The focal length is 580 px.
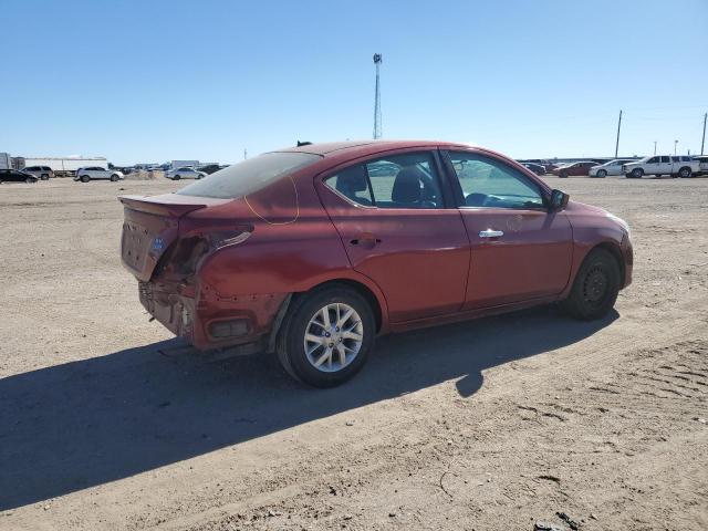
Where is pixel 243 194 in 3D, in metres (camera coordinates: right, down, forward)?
(-0.75, -0.49, 3.94)

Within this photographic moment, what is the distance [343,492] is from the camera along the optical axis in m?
2.86

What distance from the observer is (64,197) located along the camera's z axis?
26109 millimetres

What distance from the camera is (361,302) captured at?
4145mm

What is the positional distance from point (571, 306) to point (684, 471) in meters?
2.67

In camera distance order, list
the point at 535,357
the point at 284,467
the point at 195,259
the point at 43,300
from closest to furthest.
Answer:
the point at 284,467, the point at 195,259, the point at 535,357, the point at 43,300

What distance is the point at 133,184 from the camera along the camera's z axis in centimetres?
4759

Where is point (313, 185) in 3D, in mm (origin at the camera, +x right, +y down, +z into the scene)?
(-285, -565, 4059)

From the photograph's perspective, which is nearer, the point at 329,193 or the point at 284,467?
the point at 284,467

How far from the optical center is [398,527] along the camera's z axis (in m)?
2.58

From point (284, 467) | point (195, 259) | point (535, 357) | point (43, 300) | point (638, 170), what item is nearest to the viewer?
point (284, 467)

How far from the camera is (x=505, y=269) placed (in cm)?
485

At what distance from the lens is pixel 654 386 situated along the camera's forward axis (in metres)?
4.07

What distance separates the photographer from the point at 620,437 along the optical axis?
3346mm

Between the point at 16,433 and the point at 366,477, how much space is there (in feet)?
7.19

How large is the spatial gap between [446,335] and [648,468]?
242 centimetres

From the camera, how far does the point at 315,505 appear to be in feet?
9.05

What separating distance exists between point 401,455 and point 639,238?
1012 cm

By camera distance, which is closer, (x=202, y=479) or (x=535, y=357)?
(x=202, y=479)

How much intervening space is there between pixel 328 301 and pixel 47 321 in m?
3.44

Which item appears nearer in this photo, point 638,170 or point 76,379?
point 76,379

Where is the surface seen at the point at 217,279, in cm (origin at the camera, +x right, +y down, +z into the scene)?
(-84, 9, 356)

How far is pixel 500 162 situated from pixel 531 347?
1.65 m
